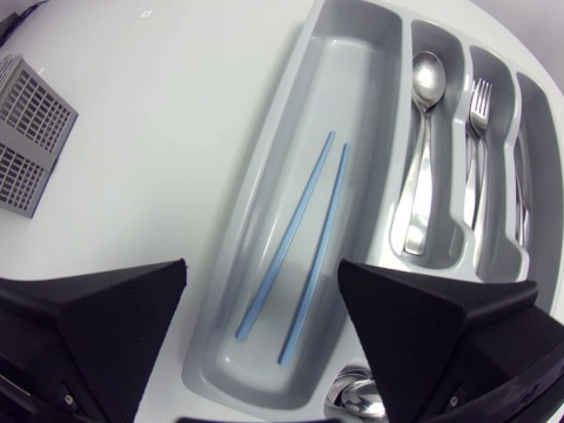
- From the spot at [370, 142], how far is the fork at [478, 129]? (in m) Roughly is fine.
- Approximately 0.13 m
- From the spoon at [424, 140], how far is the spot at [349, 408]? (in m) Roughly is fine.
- Approximately 0.22 m
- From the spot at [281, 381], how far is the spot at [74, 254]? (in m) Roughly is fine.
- Approximately 0.22 m
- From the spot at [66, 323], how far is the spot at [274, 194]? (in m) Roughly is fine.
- Approximately 0.17 m
